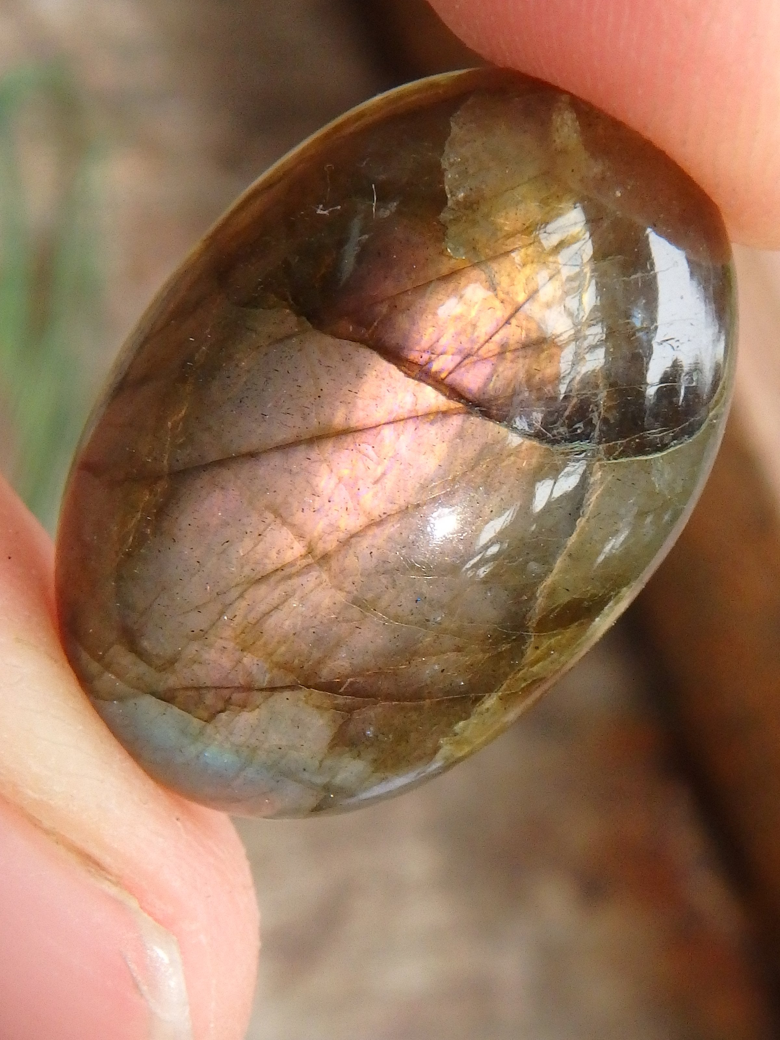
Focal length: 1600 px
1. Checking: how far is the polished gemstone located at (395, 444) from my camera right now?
Approximately 5.1 centimetres
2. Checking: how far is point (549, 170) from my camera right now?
Approximately 5.1 centimetres
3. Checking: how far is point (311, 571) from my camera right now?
Approximately 5.2 centimetres
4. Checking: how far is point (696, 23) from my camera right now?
Approximately 5.4 centimetres
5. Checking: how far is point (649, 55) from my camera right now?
Approximately 5.5 centimetres
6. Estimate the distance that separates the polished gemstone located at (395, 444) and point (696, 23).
Approximately 1.8 centimetres
